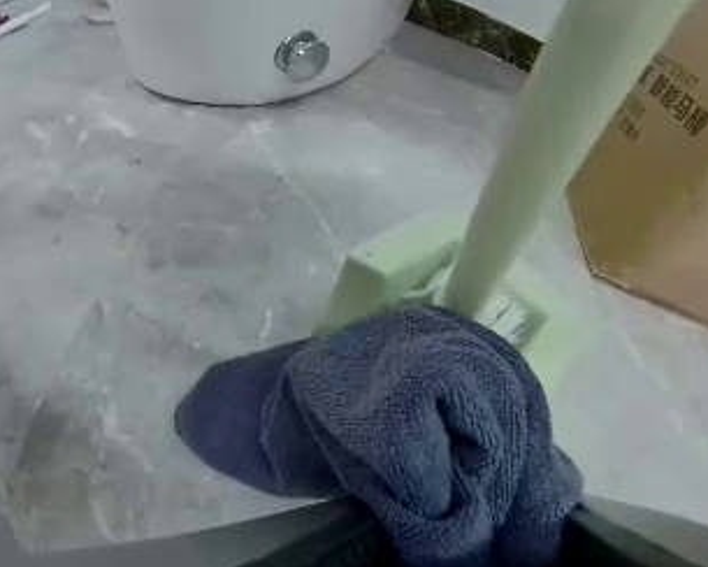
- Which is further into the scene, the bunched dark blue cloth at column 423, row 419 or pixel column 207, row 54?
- Pixel column 207, row 54.
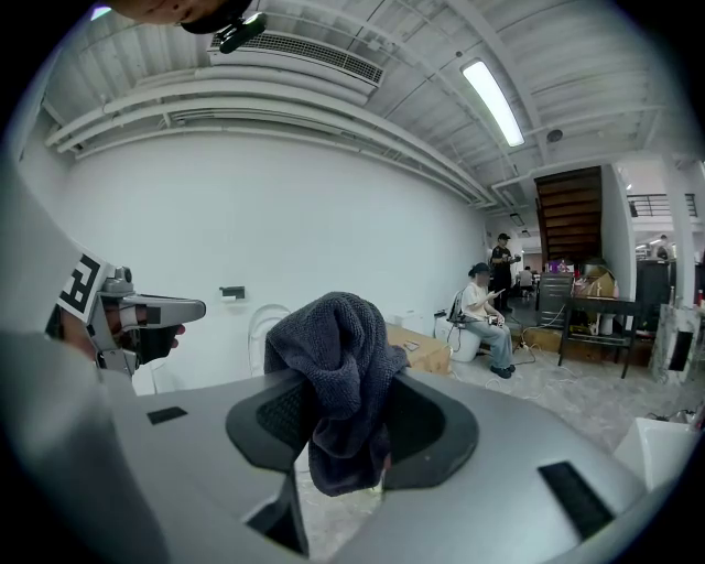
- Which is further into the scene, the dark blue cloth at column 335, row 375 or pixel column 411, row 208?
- Pixel column 411, row 208.
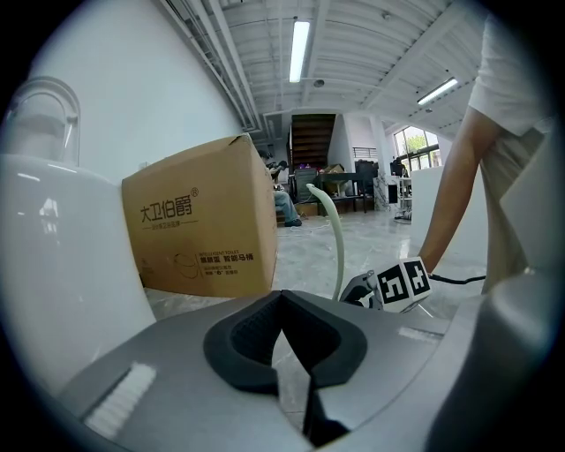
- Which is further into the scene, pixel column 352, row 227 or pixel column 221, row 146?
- Pixel column 352, row 227.
